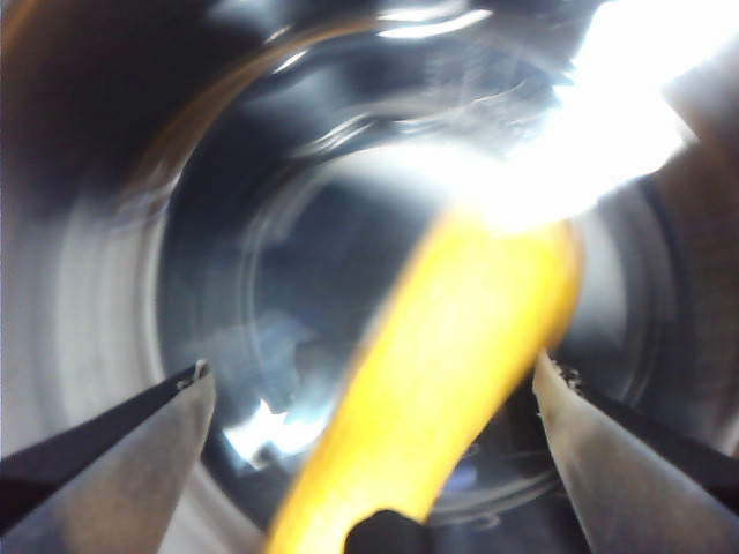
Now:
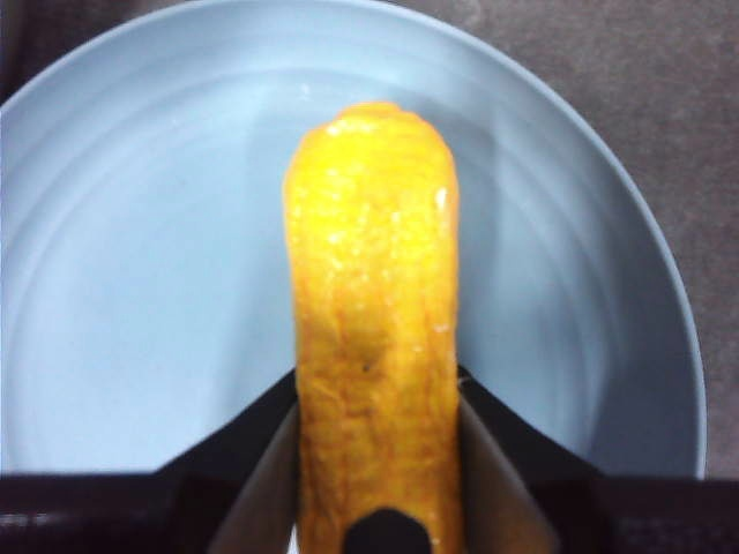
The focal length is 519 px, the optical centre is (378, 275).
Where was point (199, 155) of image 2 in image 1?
out of view
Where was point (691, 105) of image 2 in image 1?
out of view
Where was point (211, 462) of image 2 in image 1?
on the gripper
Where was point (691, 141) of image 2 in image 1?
out of view
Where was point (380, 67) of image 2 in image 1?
out of view
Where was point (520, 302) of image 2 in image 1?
out of view
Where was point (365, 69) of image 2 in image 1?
out of view
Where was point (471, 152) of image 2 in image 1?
out of view
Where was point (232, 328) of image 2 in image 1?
out of view
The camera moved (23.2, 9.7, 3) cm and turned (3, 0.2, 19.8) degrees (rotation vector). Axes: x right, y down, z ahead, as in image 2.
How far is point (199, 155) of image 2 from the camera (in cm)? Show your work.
Same point in image 1: out of view, so can't triangulate
Depth by eye ≈ 15.0 cm
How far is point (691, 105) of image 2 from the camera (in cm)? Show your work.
Same point in image 1: out of view, so can't triangulate
Depth by eye ≈ 14.3 cm
